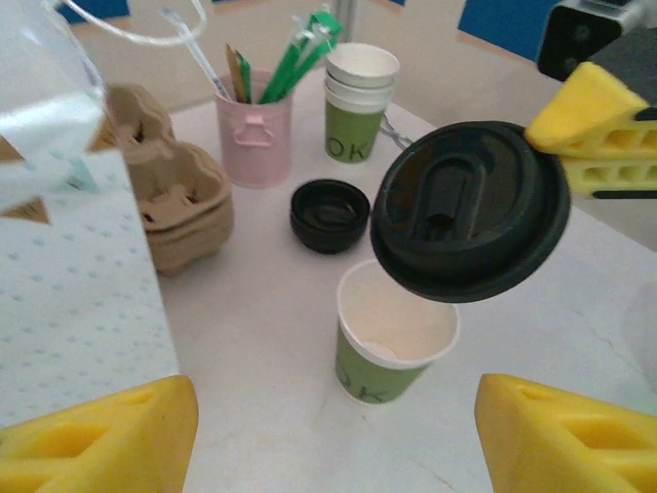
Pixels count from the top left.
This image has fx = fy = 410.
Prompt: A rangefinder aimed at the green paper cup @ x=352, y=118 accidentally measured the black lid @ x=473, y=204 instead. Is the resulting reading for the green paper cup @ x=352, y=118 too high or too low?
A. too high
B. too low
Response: B. too low

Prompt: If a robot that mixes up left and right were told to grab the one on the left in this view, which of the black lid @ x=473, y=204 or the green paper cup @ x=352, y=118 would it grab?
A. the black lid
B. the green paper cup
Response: A. the black lid

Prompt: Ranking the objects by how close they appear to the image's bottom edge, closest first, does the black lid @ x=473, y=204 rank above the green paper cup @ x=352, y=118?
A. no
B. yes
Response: B. yes

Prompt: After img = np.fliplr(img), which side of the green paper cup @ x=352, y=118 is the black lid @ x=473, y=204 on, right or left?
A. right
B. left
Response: B. left

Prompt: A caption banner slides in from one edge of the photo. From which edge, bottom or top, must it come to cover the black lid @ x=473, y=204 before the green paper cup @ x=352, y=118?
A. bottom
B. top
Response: A. bottom

